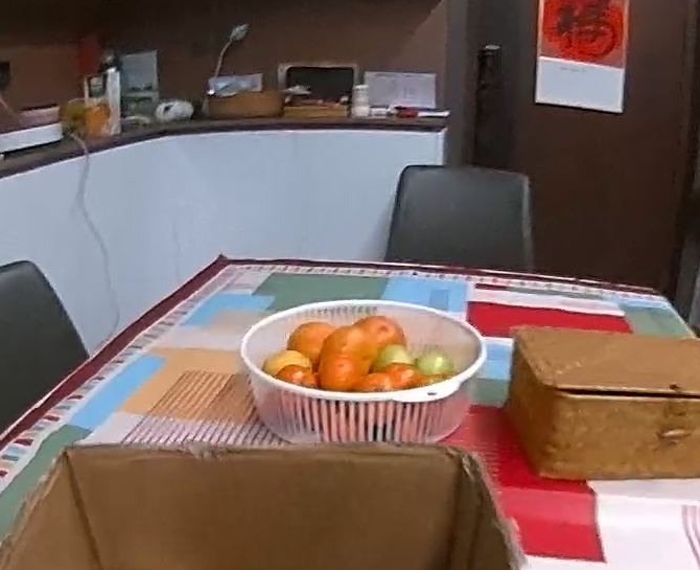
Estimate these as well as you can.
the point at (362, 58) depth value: 221 cm
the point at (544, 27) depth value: 224 cm
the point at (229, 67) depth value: 230 cm
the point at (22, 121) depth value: 169 cm
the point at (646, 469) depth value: 55 cm
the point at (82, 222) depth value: 162 cm
